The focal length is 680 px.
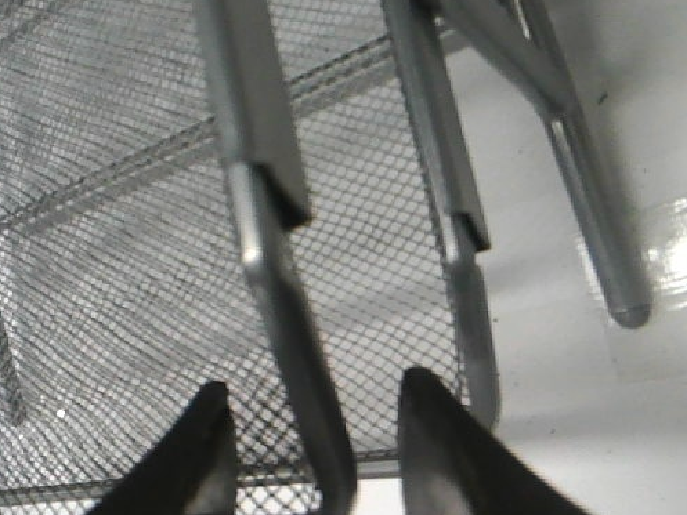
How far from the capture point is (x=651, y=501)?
0.182 m

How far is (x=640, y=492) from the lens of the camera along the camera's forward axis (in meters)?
0.184

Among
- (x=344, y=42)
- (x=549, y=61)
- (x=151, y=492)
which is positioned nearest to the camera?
(x=151, y=492)

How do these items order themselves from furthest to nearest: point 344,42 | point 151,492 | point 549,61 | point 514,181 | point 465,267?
point 344,42, point 514,181, point 549,61, point 465,267, point 151,492

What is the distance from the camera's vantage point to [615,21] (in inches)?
7.32

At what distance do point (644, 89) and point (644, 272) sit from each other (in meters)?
0.048

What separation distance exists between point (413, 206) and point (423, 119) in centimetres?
8.5

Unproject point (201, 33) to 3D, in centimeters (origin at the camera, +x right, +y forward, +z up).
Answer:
(-1.8, 8.5, 2.8)

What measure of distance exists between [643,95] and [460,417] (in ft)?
0.408

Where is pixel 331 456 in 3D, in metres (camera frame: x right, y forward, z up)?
(-0.002, 0.086, -0.025)

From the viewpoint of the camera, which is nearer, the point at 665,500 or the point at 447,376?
the point at 665,500

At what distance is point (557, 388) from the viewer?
0.194 m

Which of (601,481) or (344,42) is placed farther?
(344,42)

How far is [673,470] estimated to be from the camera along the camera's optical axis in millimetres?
179

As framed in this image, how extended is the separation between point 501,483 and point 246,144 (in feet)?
0.161

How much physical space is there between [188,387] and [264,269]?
0.199 m

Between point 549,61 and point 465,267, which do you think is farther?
point 549,61

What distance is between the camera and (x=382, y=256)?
0.224m

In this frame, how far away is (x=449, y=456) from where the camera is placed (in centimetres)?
9.0

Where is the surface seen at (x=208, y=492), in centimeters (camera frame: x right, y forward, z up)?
(-1.9, 9.7, -3.3)

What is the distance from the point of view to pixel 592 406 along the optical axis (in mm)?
190

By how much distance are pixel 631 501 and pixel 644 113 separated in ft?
0.332

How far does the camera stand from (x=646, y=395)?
0.183 metres
